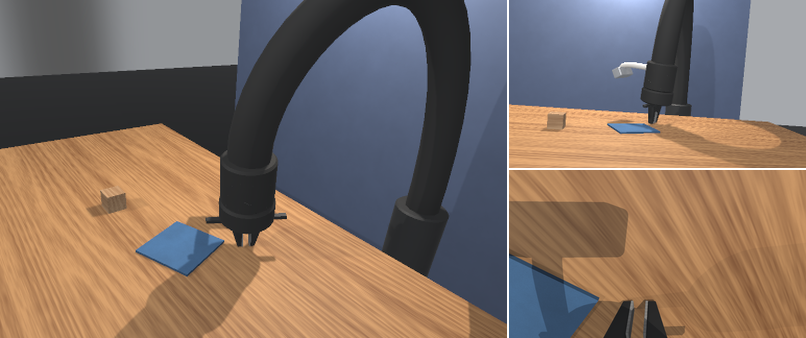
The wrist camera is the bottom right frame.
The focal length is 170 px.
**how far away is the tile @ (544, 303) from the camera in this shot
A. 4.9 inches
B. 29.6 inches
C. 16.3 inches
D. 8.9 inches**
A.

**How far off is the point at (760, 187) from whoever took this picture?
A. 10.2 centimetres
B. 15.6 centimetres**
A.

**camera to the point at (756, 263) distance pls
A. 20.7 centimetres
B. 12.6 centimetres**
B.

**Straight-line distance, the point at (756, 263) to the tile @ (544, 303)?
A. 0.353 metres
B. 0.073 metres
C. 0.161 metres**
C.

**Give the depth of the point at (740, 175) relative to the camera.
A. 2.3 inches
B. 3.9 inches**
B.

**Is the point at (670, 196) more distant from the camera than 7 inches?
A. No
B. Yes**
A.

